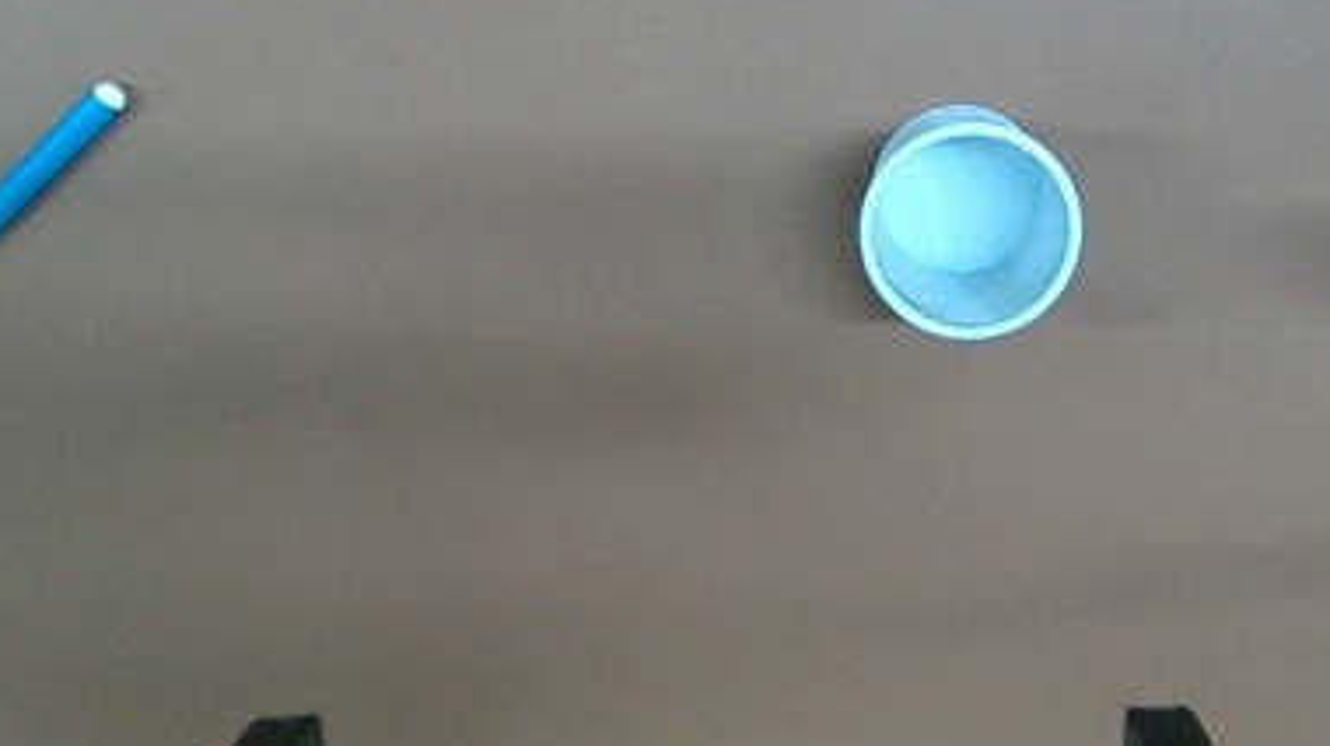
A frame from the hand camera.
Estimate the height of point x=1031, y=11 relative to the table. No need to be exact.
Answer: Its height is 0 inches.
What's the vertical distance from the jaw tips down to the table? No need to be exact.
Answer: The drop is 19 inches.
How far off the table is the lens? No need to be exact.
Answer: It's 25 inches up.
